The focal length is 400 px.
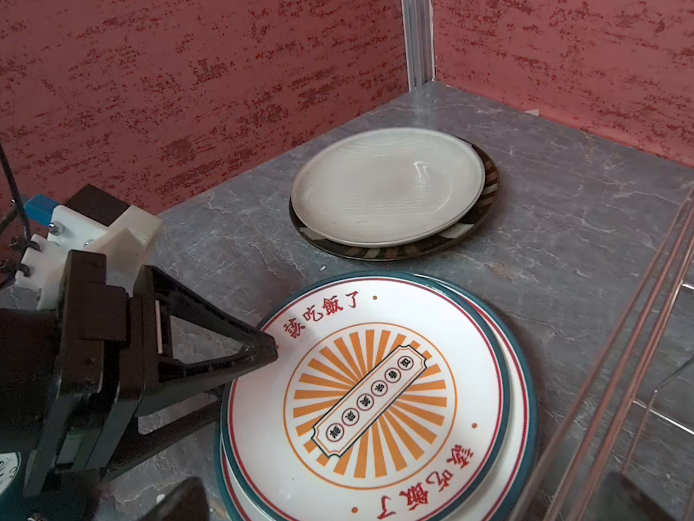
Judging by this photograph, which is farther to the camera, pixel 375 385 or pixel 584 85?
pixel 584 85

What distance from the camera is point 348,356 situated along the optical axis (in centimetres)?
28.7

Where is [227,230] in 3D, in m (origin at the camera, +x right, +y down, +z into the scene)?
(-0.132, -0.030, 0.476)

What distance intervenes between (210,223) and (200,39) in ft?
0.709

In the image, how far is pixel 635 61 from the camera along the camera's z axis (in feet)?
1.368

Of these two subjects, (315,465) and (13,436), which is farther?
(315,465)

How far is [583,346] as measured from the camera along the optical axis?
276 mm

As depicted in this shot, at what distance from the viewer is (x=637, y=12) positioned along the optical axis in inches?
15.52

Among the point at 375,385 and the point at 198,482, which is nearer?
the point at 198,482

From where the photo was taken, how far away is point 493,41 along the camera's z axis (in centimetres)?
56.8

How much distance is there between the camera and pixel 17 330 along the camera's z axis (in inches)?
7.21

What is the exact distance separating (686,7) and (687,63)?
0.049 metres

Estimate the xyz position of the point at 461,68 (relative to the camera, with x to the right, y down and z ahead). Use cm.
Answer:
(19.1, -29.5, 64.5)

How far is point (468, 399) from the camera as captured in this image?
0.242 m

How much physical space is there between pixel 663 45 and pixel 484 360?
0.389 metres

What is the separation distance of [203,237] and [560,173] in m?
0.410

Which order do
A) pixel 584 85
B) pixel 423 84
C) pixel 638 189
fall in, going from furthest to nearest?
pixel 423 84
pixel 584 85
pixel 638 189

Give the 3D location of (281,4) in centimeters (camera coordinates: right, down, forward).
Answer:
(-8.2, -31.8, 55.6)

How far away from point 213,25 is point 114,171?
208 millimetres

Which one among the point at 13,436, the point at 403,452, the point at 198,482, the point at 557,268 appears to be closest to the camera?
the point at 198,482

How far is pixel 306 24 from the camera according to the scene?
585mm

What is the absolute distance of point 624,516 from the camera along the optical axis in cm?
7.0

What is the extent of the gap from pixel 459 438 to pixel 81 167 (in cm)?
51.7
